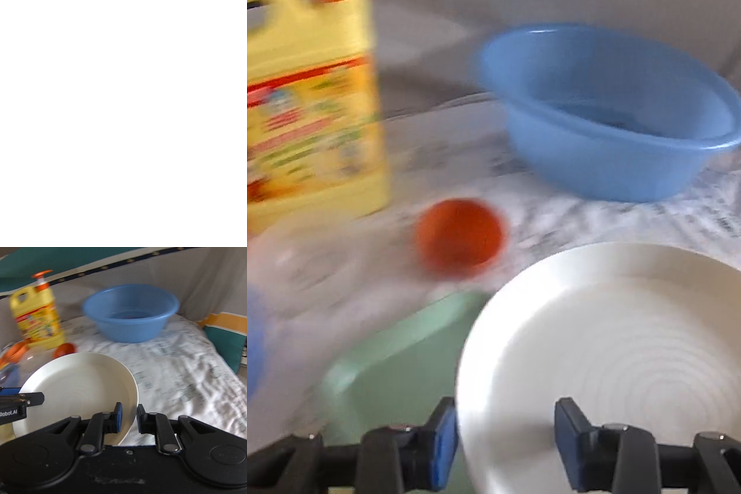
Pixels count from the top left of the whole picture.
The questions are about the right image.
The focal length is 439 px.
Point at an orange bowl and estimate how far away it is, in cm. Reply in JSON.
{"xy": [461, 239], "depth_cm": 33.8}
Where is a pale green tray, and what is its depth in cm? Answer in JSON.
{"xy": [408, 360], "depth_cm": 28.2}
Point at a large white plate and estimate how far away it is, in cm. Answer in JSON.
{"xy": [643, 348], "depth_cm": 19.1}
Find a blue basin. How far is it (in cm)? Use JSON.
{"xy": [614, 107], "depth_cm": 49.9}
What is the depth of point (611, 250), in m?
0.204
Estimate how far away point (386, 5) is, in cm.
39.5
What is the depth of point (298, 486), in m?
0.071
